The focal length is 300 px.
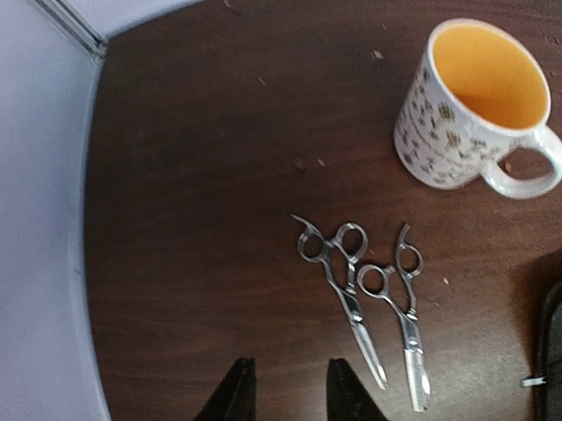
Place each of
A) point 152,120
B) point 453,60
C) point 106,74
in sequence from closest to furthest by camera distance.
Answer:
point 453,60 → point 152,120 → point 106,74

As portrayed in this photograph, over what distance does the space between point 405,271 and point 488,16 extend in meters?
0.361

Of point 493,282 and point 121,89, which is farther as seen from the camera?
point 121,89

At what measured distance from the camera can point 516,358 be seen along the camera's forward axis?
0.203 metres

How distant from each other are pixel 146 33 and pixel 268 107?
24.0 centimetres

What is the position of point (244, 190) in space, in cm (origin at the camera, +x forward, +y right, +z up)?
(26.3, -3.9, 2.6)

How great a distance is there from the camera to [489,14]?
0.269 meters

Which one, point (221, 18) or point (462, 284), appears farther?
point (221, 18)

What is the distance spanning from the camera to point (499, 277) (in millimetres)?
220

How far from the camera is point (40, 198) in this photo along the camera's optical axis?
0.273m

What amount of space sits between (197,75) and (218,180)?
133 millimetres

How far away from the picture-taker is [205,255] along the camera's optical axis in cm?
25.8

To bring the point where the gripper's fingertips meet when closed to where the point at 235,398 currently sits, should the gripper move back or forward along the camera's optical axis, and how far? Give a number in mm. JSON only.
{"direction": "back", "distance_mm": 26}

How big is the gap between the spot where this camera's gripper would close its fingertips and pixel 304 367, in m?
0.156

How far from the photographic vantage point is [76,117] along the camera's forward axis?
1.077ft

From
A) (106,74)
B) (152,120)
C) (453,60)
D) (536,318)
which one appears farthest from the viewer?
(106,74)

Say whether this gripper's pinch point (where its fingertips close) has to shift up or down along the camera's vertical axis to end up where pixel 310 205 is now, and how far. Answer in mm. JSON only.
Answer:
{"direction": "up", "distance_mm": 65}

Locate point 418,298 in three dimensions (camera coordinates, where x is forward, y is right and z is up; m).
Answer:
(0.228, 0.110, -0.067)

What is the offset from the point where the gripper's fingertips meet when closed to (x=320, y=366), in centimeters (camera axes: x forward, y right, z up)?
(13.5, 2.6, -7.1)

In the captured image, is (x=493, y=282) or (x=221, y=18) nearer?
(x=493, y=282)

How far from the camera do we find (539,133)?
0.429 feet

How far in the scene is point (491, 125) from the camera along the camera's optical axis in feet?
0.418

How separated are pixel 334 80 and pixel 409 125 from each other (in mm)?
109

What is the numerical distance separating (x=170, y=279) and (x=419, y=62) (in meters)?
0.336

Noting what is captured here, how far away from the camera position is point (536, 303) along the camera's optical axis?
20.9cm

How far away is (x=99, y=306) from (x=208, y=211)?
0.163m

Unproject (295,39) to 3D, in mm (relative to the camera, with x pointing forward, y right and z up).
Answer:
(288, 8, 201)
